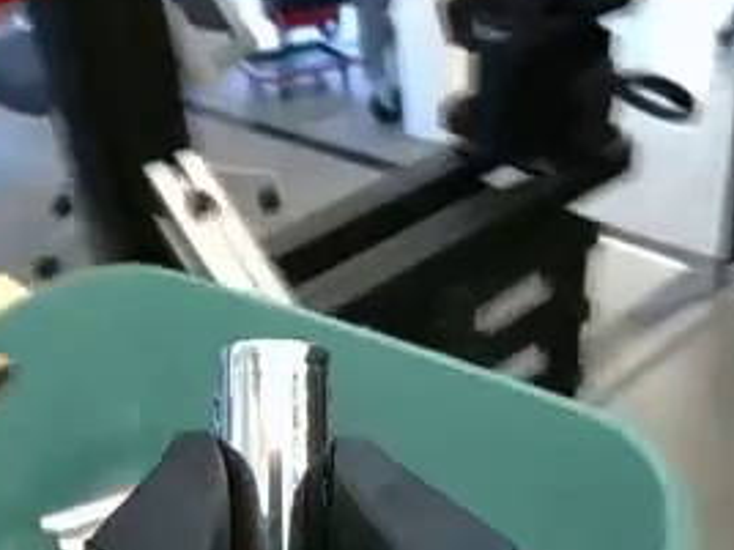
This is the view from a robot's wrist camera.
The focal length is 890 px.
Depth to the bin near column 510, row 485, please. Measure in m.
0.230 m.
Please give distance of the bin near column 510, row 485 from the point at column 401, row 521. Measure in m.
0.155 m.
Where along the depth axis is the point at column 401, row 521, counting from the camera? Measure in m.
0.081 m.
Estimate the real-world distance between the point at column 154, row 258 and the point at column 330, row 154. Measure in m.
2.239 m.
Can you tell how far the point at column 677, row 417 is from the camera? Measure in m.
1.557 m.
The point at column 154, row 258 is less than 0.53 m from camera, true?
Yes.
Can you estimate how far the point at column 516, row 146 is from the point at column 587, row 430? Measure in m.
0.281 m.
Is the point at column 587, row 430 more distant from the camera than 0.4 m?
No.
